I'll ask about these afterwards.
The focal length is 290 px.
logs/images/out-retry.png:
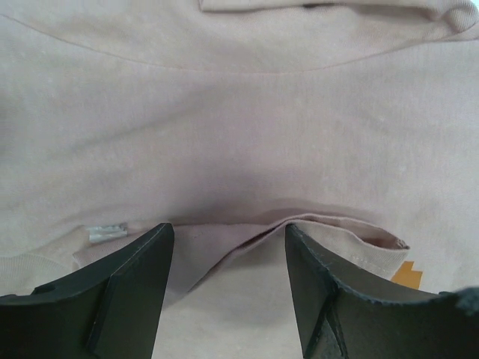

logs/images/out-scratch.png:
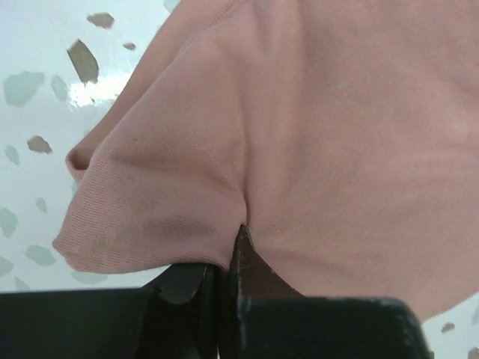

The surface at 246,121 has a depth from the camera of 13.4 cm.
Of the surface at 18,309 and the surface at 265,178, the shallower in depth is the surface at 18,309.
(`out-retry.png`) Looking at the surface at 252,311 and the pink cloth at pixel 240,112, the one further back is the surface at 252,311.
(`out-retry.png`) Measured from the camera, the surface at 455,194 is 16.2 cm away.
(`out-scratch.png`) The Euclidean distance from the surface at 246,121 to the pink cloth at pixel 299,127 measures 2.8 cm.
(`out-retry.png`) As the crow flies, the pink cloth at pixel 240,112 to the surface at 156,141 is 4.5 cm.
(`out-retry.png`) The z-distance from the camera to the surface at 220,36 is 13.9 cm.
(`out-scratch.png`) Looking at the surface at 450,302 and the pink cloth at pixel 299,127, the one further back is the surface at 450,302.
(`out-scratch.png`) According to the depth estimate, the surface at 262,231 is 15.0 cm from the camera.
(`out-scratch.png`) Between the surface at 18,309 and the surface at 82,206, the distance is 7.8 cm.
